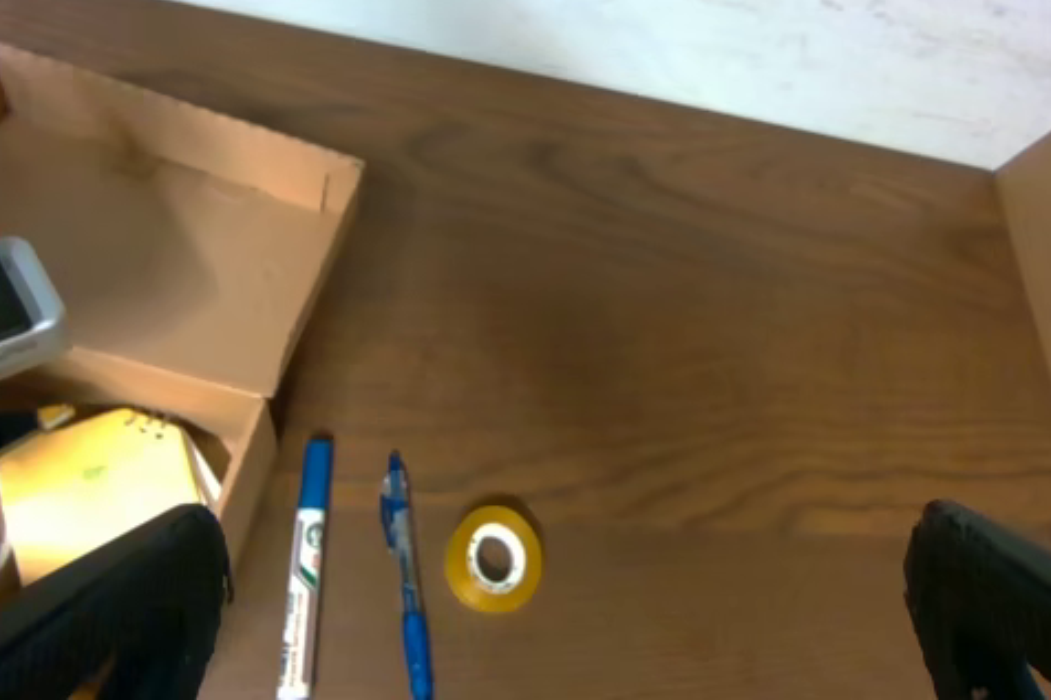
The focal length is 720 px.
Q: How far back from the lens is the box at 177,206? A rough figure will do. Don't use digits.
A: Thirty-eight centimetres.
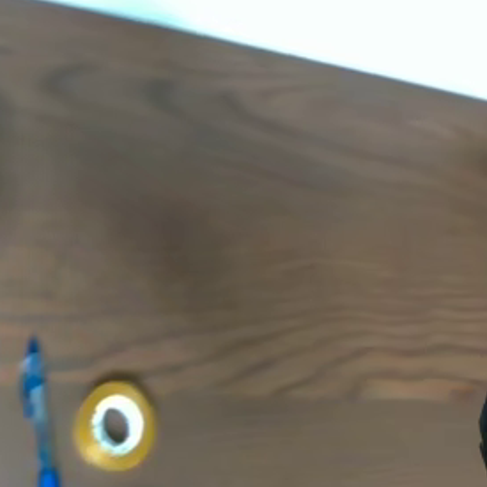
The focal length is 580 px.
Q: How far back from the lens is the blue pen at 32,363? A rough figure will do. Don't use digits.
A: Forty-one centimetres.
